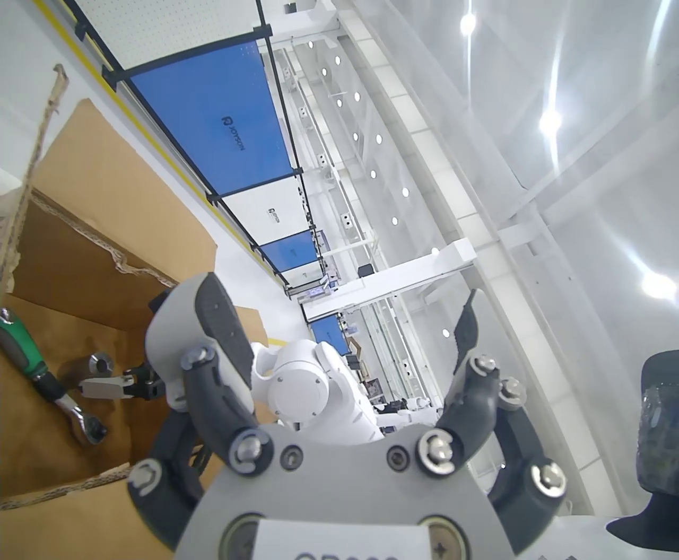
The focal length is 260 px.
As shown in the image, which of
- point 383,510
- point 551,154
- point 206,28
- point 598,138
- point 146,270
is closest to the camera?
point 383,510

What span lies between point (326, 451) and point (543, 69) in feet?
19.780

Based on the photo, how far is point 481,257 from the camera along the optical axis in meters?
5.636

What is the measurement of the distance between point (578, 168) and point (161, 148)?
5.847 m

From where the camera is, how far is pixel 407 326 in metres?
7.800

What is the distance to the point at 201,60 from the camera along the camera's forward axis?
1.671 meters

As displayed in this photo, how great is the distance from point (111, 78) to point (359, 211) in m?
6.849

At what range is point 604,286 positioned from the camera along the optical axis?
418.5 centimetres

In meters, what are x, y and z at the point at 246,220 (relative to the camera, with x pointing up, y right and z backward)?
(0.800, -1.340, -3.386)

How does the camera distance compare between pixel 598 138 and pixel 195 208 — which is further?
pixel 598 138

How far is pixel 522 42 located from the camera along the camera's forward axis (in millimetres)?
3851

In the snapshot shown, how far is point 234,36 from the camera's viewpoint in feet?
5.308

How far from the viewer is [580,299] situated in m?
4.625

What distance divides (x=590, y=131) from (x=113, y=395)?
577.6 cm

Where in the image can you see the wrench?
(48, 376)

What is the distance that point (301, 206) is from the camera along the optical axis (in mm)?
3530

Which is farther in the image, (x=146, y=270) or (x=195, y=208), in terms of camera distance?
(x=195, y=208)

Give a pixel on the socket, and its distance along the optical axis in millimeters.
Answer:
(101, 363), 324 millimeters

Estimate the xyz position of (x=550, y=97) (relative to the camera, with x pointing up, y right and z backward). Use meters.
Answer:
(3.023, 3.365, -3.868)
